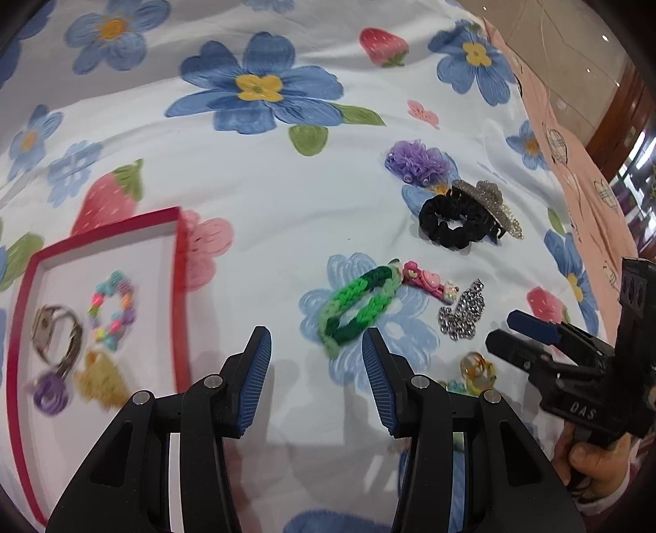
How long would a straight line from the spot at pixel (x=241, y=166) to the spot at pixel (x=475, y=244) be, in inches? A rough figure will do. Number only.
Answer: 10
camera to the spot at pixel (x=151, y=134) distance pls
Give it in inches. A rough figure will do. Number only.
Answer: 9
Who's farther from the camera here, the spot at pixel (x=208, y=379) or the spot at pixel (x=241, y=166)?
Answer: spot at pixel (x=241, y=166)
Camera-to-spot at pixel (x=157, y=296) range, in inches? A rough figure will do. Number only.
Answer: 6
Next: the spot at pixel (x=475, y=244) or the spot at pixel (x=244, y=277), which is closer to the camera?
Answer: spot at pixel (x=244, y=277)
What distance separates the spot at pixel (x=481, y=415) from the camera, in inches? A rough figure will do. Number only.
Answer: 2
